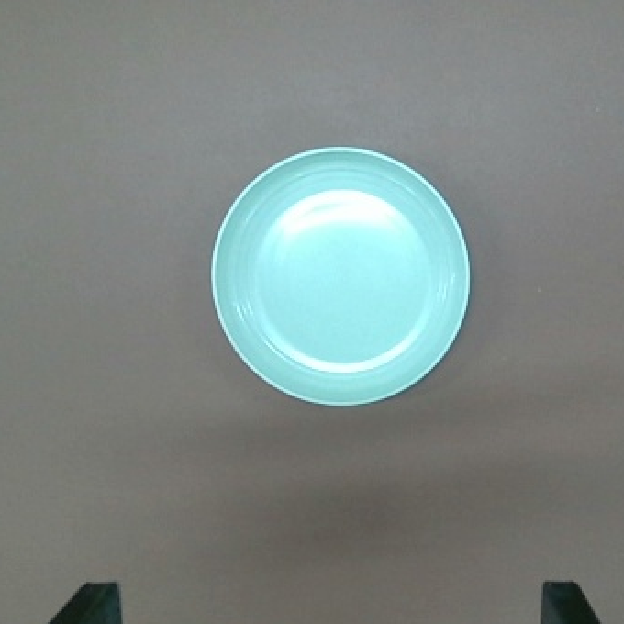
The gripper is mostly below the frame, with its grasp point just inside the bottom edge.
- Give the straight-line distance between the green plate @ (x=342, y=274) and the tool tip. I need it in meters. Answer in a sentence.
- The separation between the fingertips and the green plate @ (x=342, y=274) measures 0.413 meters.
